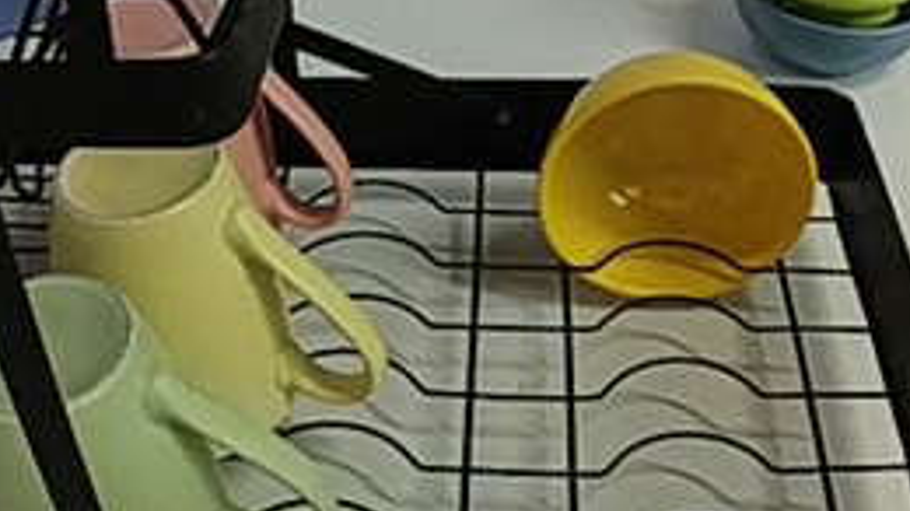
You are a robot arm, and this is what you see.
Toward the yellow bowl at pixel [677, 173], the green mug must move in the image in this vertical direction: up.
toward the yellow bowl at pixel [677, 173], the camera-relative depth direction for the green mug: farther
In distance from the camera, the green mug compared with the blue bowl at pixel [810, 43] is closer.
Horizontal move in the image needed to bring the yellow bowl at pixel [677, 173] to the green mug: left.
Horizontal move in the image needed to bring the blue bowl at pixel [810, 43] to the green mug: left.
